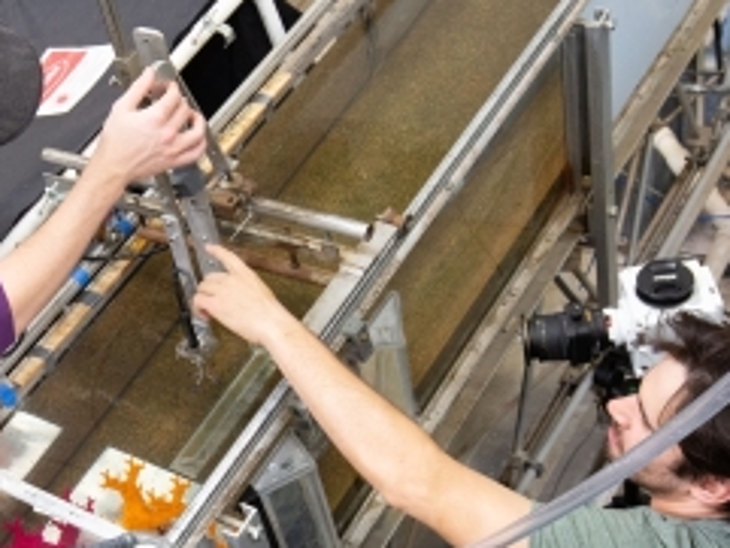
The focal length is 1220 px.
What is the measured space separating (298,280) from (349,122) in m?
0.47

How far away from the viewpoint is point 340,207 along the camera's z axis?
2121mm

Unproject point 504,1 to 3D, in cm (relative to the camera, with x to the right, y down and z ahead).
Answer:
(26, -53, 256)

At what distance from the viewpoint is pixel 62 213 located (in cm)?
158

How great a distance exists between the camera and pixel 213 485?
1504 mm

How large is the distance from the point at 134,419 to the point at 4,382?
0.20m

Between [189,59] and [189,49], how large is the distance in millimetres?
142

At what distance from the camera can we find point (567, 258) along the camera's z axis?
8.43 ft

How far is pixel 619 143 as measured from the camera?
264 centimetres

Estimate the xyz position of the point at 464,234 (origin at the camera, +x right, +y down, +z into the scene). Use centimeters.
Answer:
(17, -7, 226)

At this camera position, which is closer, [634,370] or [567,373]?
[634,370]

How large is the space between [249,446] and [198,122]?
0.42m

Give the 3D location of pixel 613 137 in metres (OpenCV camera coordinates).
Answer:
(0.45, -0.25, 2.50)

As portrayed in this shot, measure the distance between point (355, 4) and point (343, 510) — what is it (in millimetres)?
924

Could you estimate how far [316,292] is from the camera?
187cm

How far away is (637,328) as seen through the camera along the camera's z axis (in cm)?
196

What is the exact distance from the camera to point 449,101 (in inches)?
91.5

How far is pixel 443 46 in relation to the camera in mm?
2455

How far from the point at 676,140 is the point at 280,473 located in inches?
76.9
